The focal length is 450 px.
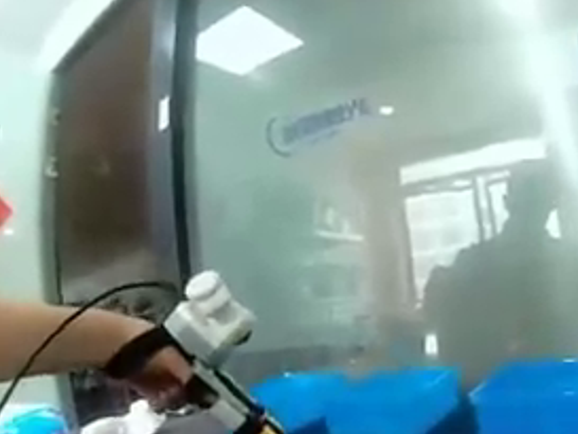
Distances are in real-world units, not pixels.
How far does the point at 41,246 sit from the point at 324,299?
1398mm

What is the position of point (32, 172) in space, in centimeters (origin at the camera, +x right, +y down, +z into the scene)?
(-110.6, -26.4, 172.5)

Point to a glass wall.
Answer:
[519,140]

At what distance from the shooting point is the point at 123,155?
4.756 feet

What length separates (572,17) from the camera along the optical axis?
2.010ft

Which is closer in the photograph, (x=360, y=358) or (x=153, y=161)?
(x=360, y=358)

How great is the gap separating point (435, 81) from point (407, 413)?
1.925ft

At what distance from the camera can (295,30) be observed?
3.184ft

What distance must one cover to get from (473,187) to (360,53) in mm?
361

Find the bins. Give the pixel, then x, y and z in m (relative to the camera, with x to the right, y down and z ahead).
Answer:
(543, 399), at (0.213, 0.146, 0.310)

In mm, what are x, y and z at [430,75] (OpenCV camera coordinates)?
(238, -267, 760)

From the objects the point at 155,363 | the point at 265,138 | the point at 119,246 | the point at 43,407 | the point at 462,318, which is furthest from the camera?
the point at 119,246

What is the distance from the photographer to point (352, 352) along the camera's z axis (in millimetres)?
795

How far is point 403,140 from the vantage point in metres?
0.78

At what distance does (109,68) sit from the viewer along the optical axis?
1.60m

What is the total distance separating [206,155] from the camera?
109.9cm

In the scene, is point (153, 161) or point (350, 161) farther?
point (153, 161)

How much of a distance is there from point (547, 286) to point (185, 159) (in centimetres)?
88.5

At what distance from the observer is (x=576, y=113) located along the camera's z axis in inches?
23.51
